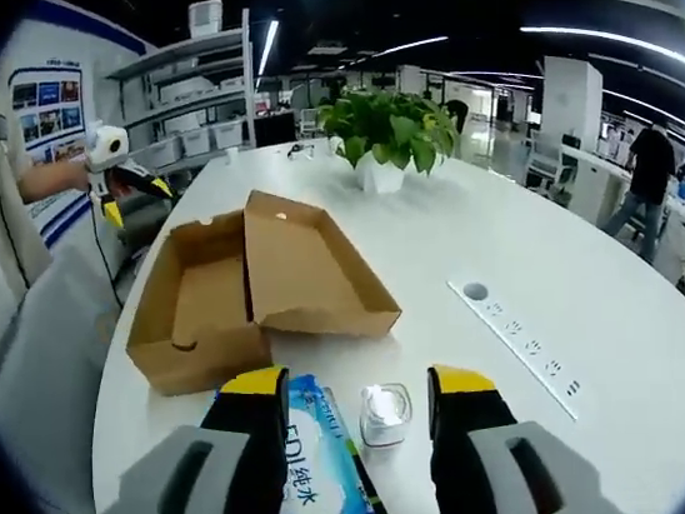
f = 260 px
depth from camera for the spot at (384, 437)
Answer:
133 mm.
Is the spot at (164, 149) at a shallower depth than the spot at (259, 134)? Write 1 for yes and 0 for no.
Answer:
1
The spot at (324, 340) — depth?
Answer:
315 mm.
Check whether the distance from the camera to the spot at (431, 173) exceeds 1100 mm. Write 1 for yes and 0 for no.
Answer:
0
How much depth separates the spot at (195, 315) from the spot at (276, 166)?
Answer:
723 mm.
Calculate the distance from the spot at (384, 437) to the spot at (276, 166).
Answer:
1115 mm.
